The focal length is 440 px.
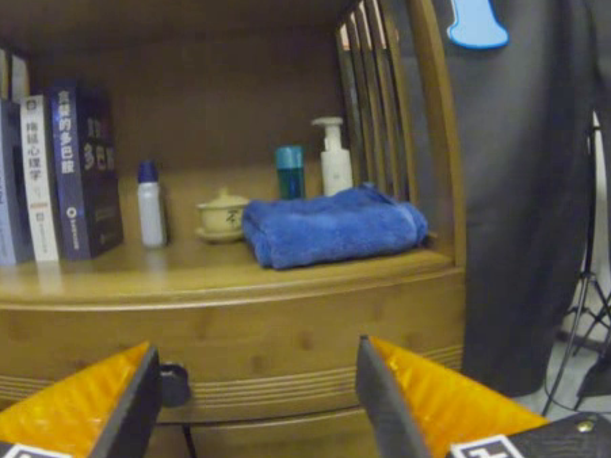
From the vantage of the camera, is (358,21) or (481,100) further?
(481,100)

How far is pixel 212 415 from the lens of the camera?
372 millimetres

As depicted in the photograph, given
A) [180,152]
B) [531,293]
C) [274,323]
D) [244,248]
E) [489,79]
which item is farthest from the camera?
[531,293]

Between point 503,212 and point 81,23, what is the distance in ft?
2.937

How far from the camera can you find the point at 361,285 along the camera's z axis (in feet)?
1.274

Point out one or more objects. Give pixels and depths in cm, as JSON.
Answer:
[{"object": "folded blue towel", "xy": [335, 228], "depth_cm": 43.5}, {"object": "pump bottle", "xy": [335, 157], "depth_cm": 65.4}, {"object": "lidded teacup", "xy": [222, 217], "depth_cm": 60.2}, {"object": "small white bottle", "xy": [151, 206], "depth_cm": 60.0}, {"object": "countertop", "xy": [114, 279], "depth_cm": 41.7}]

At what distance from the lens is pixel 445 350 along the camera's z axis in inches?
15.81

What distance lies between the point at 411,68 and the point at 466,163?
0.248m

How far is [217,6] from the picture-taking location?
0.537 m

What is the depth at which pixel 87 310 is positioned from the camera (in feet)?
1.115

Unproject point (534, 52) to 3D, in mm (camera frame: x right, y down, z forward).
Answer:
(540, -440, 843)

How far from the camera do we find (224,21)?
1.964ft

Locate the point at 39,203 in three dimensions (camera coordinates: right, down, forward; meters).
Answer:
(-0.348, -0.030, 0.510)

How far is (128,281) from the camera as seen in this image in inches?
16.31

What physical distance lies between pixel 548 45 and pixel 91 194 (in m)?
1.010

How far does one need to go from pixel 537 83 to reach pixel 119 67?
86.8 cm

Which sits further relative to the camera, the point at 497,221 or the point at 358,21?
the point at 497,221

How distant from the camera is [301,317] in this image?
37.1 centimetres
